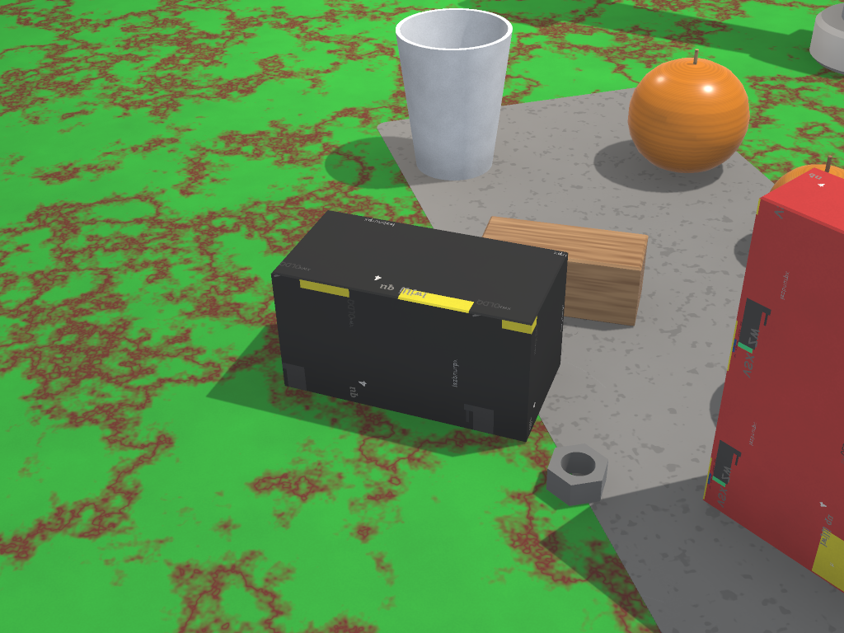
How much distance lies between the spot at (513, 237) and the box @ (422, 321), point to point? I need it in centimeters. 12.5 cm.
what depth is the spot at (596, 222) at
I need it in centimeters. 69.9 cm.
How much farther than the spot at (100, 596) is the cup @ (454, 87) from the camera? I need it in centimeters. 24.8 cm.
